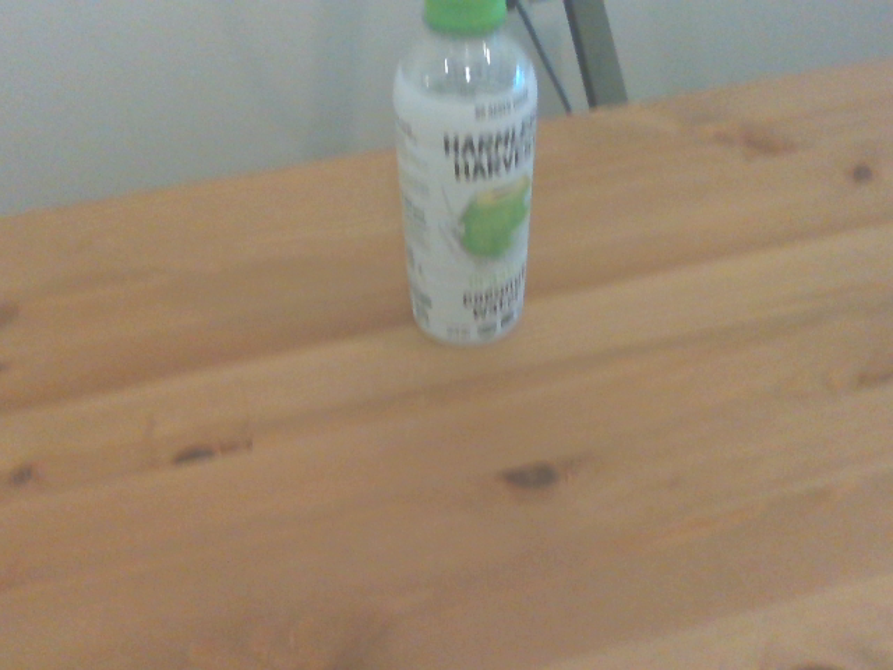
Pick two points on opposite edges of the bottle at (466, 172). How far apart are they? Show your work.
True span ≈ 5.9 cm
Endpoints: (399, 172), (532, 172)
Span in pixels = 532 - 399 = 133 px
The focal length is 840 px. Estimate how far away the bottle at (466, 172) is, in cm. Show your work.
Distance from the camera = focal length × true span / span in pixels = 840 × 5.9 / 133 = 37.3 cm
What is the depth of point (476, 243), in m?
0.387
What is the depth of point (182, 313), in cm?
46.0
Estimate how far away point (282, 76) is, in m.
0.788
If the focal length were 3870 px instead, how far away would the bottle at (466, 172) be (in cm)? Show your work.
Distance from the camera = focal length × true span / span in pixels = 3870 × 5.9 / 133 = 171.7 cm
